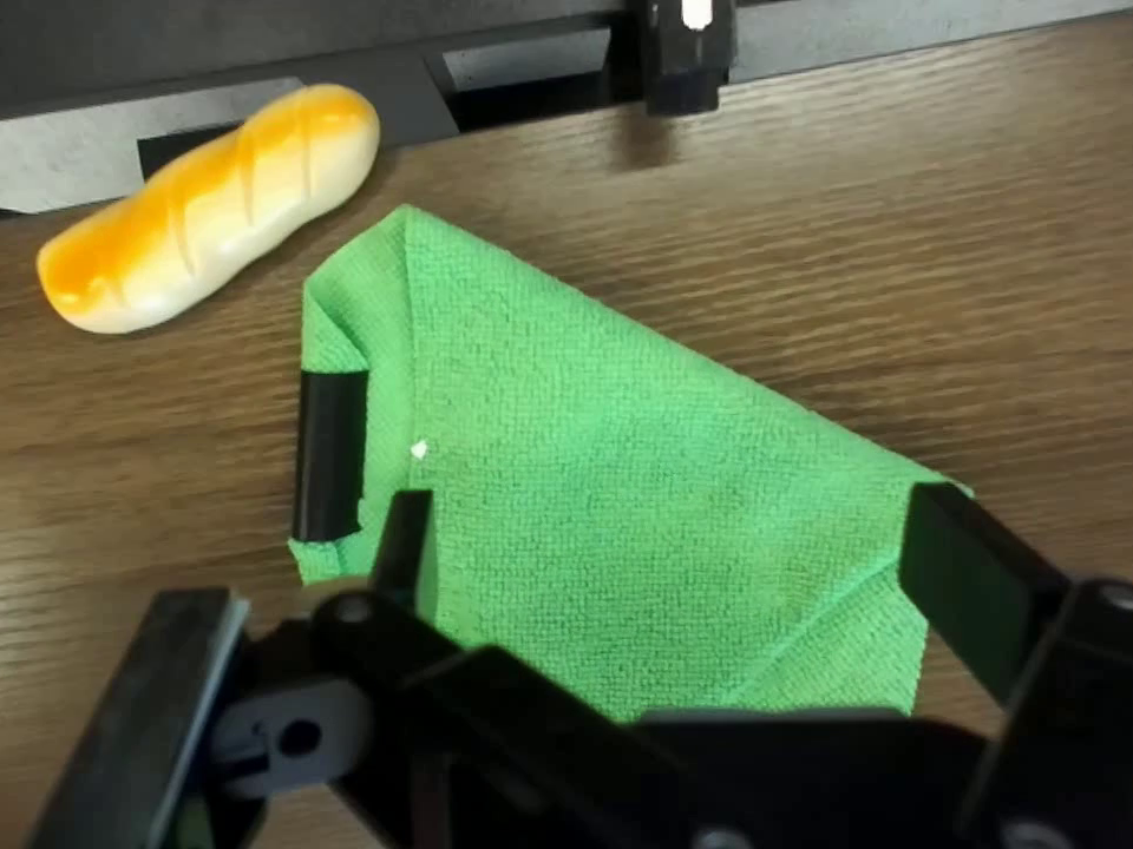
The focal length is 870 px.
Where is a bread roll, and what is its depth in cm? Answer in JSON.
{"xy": [209, 212], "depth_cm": 23.5}
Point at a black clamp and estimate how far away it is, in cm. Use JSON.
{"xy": [687, 68], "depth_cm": 21.2}
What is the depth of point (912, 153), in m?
0.237
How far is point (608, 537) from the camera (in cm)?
24.6
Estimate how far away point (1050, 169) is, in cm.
23.7
